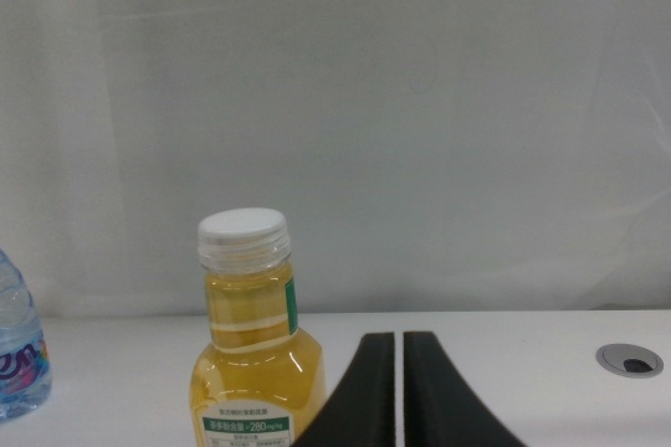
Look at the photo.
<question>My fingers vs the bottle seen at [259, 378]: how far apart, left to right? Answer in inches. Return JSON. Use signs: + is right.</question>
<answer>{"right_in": -2.3}</answer>
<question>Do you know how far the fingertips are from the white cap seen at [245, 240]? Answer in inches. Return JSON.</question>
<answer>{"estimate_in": 5.2}</answer>
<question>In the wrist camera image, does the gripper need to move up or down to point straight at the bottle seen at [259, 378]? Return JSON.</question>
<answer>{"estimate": "down"}</answer>
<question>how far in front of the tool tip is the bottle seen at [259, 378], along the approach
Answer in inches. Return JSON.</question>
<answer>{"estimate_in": 4.2}</answer>
